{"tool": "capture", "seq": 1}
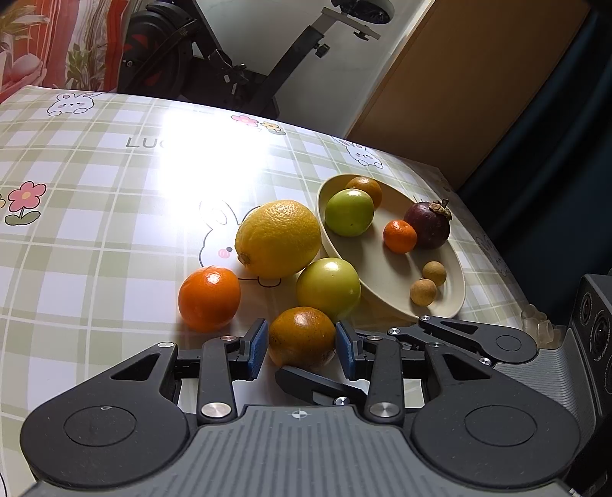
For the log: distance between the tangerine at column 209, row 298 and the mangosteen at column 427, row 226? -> 24.5 centimeters
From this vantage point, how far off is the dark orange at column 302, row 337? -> 14.5 centimeters
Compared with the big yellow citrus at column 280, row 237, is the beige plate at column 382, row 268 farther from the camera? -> yes
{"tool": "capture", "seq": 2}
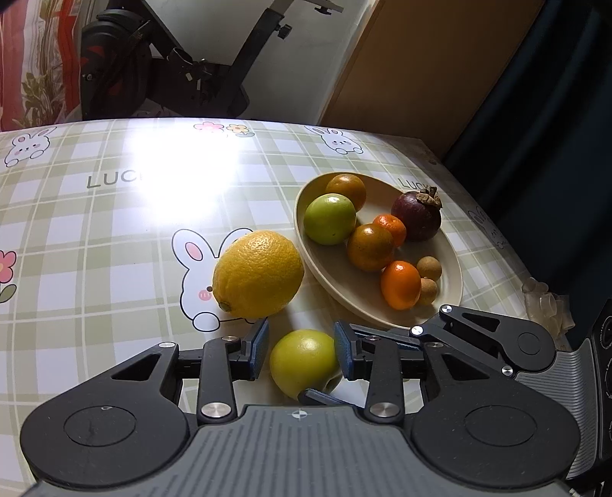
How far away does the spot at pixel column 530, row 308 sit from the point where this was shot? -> 33.1 centimeters
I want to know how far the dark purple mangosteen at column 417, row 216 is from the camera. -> 27.9 centimeters
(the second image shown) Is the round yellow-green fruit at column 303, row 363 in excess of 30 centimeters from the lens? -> no
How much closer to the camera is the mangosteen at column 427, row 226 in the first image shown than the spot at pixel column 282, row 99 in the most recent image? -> 86.2 centimeters
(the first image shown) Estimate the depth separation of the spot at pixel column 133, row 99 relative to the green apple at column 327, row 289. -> 11.6 centimeters
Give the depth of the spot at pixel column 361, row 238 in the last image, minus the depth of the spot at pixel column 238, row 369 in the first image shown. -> 13.9 centimeters
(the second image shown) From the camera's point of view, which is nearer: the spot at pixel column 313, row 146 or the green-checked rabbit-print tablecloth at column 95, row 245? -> the green-checked rabbit-print tablecloth at column 95, row 245
